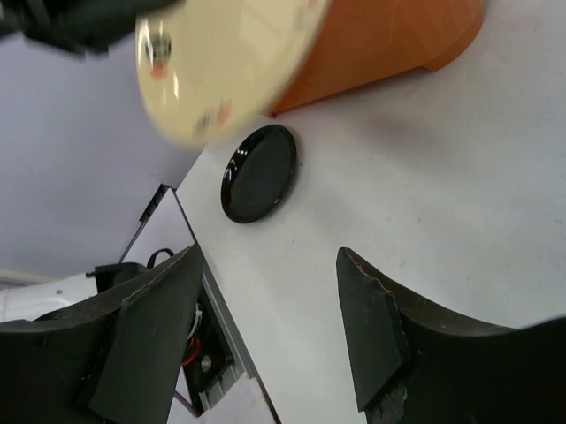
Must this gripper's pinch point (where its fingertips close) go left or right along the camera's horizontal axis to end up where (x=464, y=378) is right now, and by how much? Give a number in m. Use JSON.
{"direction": "right", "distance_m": 0.034}

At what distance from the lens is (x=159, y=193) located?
0.725 metres

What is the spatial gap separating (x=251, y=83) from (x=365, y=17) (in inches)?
7.79

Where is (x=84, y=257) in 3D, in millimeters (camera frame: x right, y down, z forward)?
(-417, 84, 721)

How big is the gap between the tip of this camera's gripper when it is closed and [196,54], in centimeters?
12.5

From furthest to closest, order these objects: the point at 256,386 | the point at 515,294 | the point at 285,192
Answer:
the point at 285,192
the point at 256,386
the point at 515,294

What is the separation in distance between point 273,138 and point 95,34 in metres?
0.305

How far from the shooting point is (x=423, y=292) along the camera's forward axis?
0.298m

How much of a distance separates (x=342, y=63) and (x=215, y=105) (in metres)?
0.240

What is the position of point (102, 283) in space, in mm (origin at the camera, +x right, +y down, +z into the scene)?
(-215, 78, 409)

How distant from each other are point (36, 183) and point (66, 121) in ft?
0.415

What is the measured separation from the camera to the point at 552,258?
24.4cm

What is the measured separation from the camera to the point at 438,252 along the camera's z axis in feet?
0.985

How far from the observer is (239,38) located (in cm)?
17.2

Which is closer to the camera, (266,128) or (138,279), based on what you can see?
(138,279)

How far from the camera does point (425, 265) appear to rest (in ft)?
0.999

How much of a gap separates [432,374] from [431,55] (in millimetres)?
358

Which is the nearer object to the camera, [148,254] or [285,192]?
[285,192]

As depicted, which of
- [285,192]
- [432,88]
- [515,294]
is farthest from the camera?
[285,192]

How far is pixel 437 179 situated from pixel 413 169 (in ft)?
0.094

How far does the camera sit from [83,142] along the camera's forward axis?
597 millimetres

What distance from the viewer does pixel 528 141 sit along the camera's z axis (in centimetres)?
27.8

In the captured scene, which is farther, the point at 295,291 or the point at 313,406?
the point at 295,291

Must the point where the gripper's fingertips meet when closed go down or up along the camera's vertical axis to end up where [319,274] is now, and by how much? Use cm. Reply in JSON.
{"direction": "down", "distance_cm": 4.6}

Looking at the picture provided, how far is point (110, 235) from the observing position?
2.368ft

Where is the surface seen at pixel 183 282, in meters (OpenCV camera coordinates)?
(-0.035, 0.023, 0.122)

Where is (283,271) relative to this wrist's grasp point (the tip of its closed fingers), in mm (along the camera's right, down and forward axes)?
(7, 49, 270)
